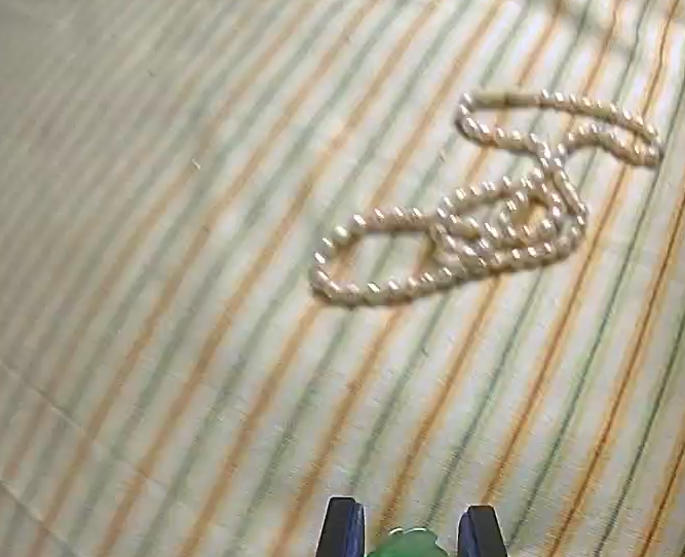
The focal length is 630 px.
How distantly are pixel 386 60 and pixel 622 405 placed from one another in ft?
0.393

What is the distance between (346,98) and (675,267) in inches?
4.02

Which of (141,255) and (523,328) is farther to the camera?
(141,255)

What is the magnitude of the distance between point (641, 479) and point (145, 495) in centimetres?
11.4

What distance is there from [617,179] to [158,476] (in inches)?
5.47

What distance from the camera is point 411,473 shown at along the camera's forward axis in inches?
5.18

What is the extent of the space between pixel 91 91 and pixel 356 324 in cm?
12.8

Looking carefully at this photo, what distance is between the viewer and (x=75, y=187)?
0.181 meters

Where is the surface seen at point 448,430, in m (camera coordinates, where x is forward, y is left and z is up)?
(0.135, -0.023, -0.033)

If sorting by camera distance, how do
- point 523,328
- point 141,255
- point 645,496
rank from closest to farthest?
point 645,496 → point 523,328 → point 141,255

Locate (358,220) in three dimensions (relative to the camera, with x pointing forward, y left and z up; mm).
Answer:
(161, -4, 15)

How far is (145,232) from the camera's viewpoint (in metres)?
0.169

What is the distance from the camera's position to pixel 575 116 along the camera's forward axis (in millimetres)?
168

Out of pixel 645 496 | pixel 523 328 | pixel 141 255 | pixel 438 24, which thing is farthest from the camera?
pixel 438 24

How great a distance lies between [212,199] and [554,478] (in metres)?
0.113

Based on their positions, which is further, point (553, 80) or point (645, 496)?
point (553, 80)

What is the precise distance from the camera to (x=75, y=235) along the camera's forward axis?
17.3 cm

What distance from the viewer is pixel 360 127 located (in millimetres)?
174

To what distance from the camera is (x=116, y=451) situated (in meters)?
0.143

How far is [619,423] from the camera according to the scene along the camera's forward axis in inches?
5.07

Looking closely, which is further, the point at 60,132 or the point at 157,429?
the point at 60,132

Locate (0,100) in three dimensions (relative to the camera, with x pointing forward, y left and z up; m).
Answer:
(0.208, 0.129, 0.070)

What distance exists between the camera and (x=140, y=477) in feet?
0.458
